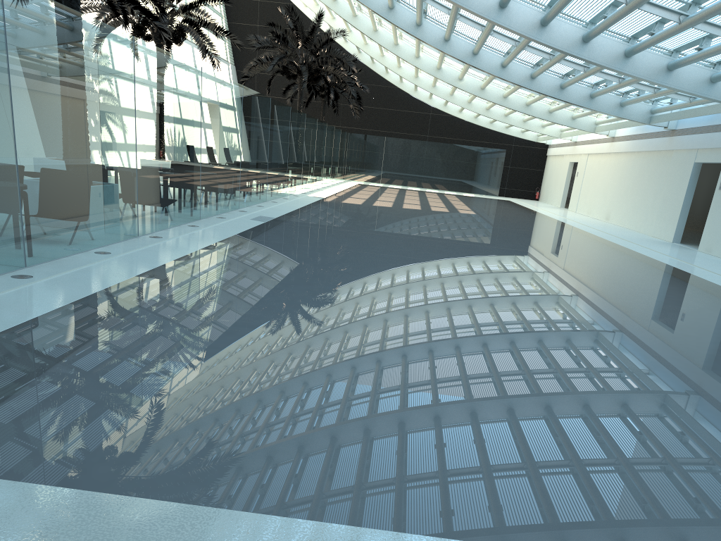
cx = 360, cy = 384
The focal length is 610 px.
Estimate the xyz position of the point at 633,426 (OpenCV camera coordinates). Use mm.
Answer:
(1837, 281, 4132)

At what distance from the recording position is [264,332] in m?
5.31

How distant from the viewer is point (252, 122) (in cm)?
1468

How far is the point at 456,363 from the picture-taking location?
5.06 metres

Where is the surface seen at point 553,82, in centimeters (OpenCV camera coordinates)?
(591, -925, 1876)

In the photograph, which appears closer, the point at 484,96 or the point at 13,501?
the point at 13,501

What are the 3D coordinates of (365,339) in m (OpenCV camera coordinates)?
(0.04, -0.40, 5.44)

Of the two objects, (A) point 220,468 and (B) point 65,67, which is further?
(B) point 65,67

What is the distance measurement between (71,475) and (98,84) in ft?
21.2

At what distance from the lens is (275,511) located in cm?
273

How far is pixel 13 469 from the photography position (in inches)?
111

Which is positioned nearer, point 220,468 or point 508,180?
point 220,468

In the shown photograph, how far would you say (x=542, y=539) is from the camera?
2.73 m

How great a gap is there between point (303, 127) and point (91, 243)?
15.5 meters

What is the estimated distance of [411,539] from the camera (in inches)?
103

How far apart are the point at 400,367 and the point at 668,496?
2166 millimetres

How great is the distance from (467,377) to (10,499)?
3.19 meters

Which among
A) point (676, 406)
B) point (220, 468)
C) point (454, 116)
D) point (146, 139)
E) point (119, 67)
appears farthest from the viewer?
point (454, 116)

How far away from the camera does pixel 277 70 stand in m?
26.3

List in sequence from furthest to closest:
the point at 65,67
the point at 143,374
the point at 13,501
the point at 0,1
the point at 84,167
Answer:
the point at 84,167 → the point at 65,67 → the point at 0,1 → the point at 143,374 → the point at 13,501

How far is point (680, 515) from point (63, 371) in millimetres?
3733

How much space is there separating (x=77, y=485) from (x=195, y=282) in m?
4.47

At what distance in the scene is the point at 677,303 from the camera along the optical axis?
8.77 meters
